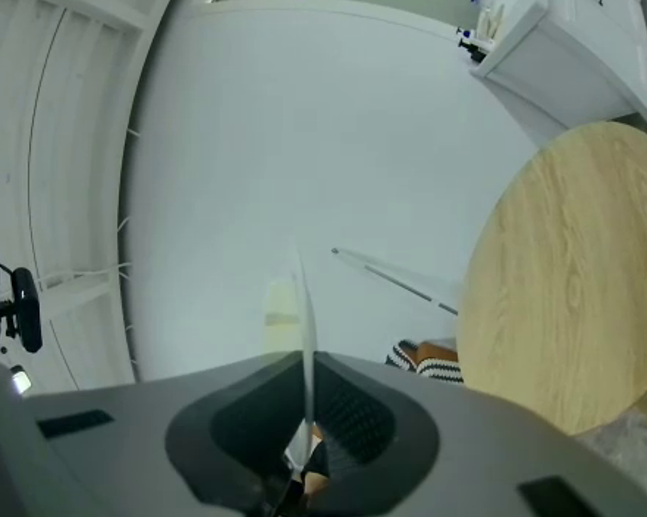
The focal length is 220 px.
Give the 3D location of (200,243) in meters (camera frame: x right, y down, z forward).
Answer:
(-0.726, -0.086, 1.197)

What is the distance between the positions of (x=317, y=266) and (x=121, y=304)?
1.76m

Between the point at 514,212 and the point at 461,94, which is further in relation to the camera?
the point at 461,94

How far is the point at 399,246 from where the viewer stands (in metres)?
0.97

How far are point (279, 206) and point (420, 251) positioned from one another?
0.69m

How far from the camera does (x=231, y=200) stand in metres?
1.08

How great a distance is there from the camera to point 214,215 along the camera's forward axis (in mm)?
1125

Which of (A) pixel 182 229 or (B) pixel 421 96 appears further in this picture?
(A) pixel 182 229

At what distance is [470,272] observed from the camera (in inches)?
23.72

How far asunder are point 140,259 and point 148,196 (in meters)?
0.50

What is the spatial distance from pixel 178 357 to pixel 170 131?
5.631ft

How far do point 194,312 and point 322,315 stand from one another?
0.90 m

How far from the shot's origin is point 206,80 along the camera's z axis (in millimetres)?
912

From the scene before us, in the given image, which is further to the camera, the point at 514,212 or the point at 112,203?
the point at 112,203

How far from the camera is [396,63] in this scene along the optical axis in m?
0.74

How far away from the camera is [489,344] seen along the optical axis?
40.8cm

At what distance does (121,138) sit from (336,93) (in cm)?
137.3

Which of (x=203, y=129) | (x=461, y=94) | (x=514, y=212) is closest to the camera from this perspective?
(x=514, y=212)

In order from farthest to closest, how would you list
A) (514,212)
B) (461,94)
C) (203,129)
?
(203,129)
(461,94)
(514,212)

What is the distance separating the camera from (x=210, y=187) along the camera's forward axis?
3.558ft

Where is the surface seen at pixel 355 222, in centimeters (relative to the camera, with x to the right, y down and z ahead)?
(14.7, -16.3, 98.7)

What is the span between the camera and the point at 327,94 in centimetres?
84.2

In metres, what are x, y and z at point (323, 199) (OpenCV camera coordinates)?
(0.001, -0.271, 0.985)
